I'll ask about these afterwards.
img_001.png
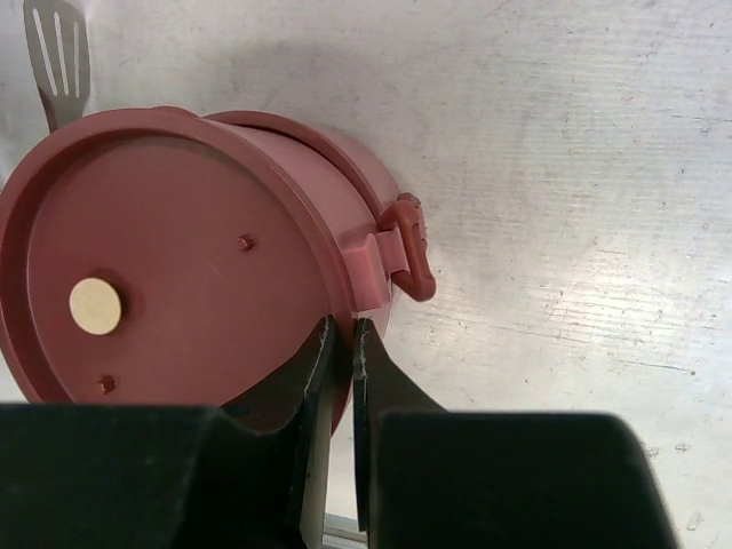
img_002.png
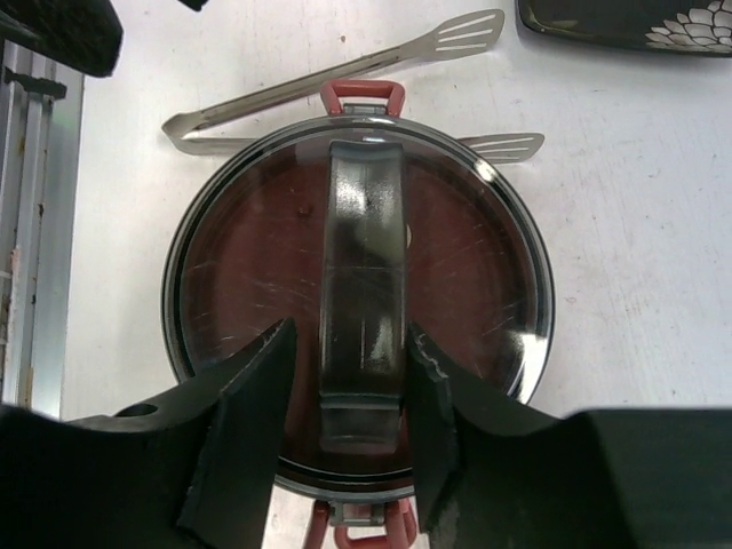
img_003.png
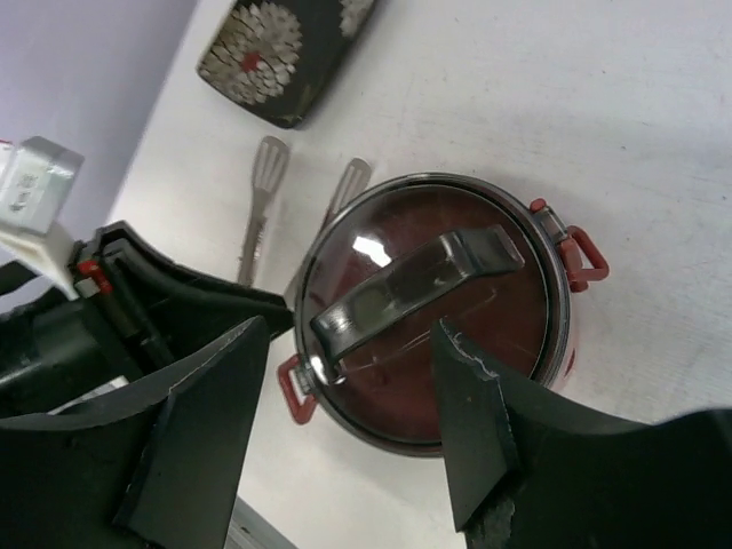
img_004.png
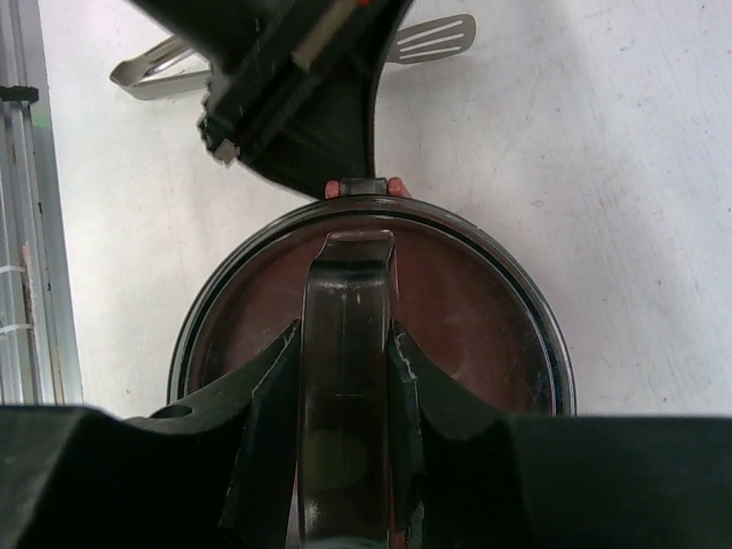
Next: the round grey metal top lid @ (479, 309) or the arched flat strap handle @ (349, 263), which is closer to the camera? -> arched flat strap handle
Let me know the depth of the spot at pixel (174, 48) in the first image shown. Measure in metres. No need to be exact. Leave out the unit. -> 0.27
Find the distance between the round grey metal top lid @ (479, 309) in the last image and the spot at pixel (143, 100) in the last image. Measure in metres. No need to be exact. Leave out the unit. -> 0.34
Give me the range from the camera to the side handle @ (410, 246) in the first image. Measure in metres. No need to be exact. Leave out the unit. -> 0.17
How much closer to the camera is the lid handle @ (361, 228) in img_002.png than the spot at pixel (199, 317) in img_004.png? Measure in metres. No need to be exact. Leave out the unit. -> 0.03
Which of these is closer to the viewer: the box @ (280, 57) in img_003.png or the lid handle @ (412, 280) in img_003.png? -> lid handle
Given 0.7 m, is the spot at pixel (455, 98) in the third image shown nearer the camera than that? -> yes
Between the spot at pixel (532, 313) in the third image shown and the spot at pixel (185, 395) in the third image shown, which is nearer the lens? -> spot at pixel (185, 395) in the third image shown
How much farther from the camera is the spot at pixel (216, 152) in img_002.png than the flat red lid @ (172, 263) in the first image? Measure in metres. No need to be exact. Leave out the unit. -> 0.18
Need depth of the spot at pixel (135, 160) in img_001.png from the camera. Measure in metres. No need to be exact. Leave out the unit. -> 0.15
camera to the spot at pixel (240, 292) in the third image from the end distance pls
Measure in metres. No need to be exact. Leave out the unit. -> 0.16
